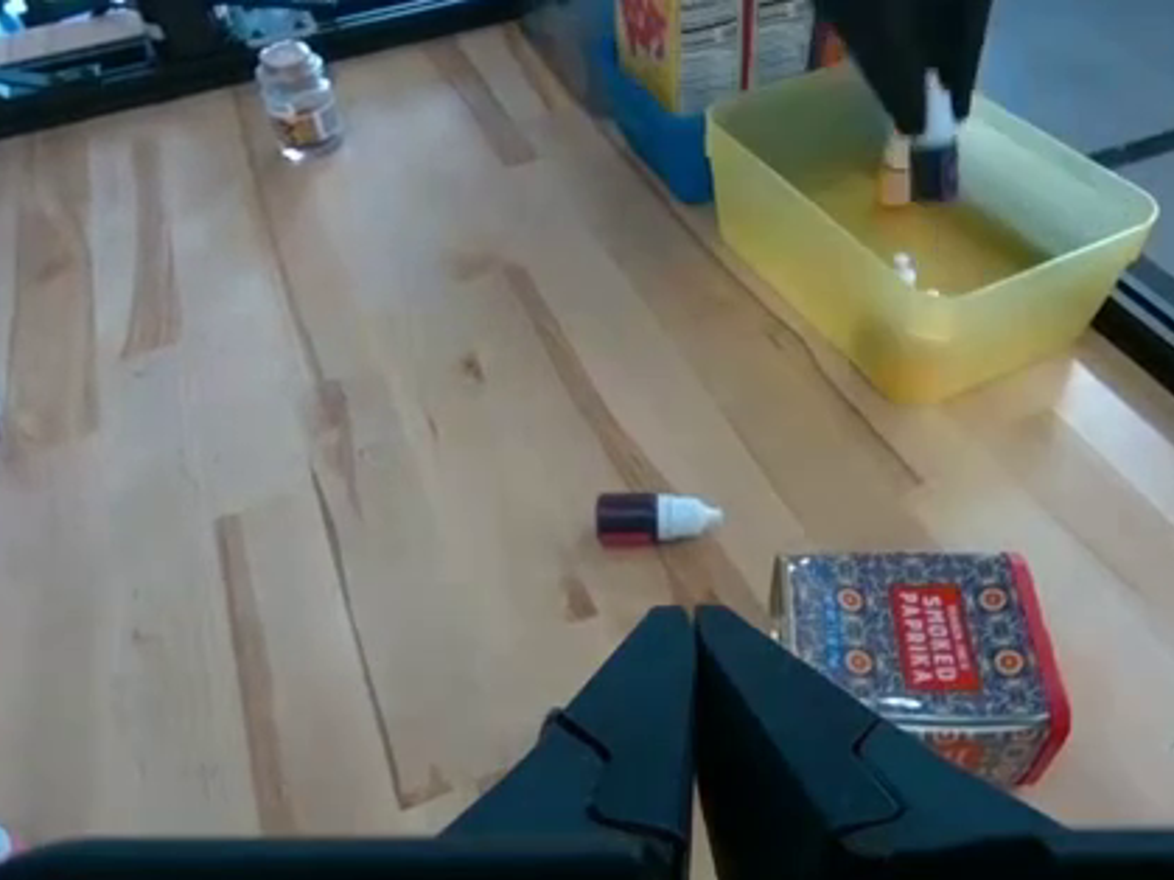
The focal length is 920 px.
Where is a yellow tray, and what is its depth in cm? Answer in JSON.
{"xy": [1001, 304], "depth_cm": 35.7}
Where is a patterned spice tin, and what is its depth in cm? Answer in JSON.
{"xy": [914, 626], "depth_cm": 28.2}
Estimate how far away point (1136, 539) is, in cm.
35.1
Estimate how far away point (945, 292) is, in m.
0.450
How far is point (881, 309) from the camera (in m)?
0.376
